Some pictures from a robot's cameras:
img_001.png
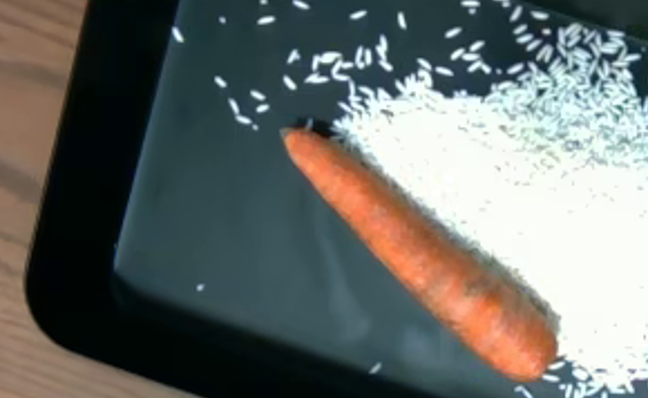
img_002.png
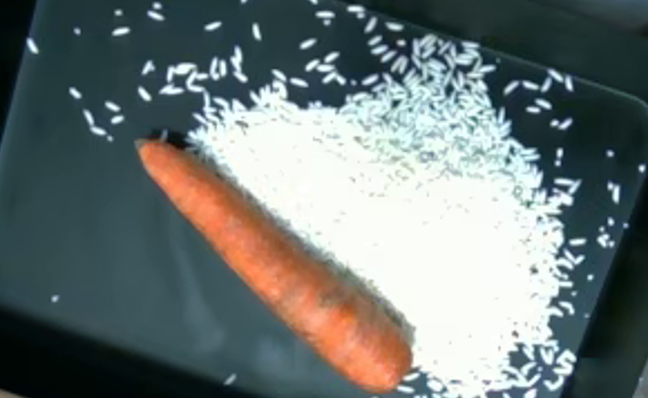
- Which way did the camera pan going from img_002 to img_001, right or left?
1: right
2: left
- 2
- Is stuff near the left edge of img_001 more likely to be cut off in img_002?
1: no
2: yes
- 2
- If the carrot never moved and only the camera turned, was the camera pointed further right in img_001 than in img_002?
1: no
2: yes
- 1
